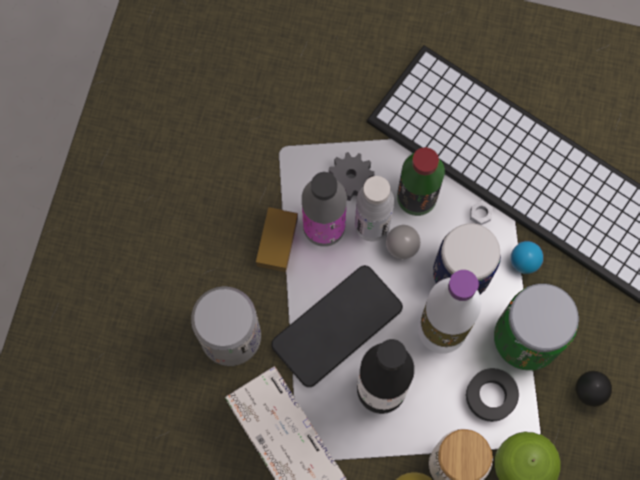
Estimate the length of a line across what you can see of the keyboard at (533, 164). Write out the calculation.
Actual size ≈ 13.0 cm
Endpoints: (502, 212), (556, 131)
Apparent size = √((556 - 502)² + (212 - 131)²) = 97 px
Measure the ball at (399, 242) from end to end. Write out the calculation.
Actual size ≈ 4.1 cm
Endpoints: (386, 242), (420, 242)
Apparent size = 420 - 386 = 34 px
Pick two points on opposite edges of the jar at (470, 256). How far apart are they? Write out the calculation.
Actual size ≈ 7.1 cm
Endpoints: (439, 249), (499, 264)
Apparent size = √((499 - 439)² + (264 - 249)²) = 62 px
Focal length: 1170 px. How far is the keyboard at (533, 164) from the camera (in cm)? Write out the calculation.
Distance = focal length · actual size / apparent size = 1170 · 13.0 / 97 = 156.8 cm
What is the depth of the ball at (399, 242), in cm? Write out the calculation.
Distance = focal length · actual size / apparent size = 1170 · 4.1 / 34 = 141.1 cm
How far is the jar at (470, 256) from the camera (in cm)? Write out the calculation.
Distance = focal length · actual size / apparent size = 1170 · 7.1 / 62 = 134.0 cm
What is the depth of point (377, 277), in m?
1.444
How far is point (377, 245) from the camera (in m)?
1.464
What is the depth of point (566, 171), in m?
1.475
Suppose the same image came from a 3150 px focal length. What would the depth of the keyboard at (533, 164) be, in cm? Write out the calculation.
Distance = focal length · actual size / apparent size = 3150 · 13.0 / 97 = 422.2 cm
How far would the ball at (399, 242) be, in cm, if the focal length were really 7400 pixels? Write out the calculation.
Distance = focal length · actual size / apparent size = 7400 · 4.1 / 34 = 892.4 cm
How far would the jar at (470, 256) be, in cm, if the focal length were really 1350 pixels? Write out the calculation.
Distance = focal length · actual size / apparent size = 1350 · 7.1 / 62 = 154.6 cm
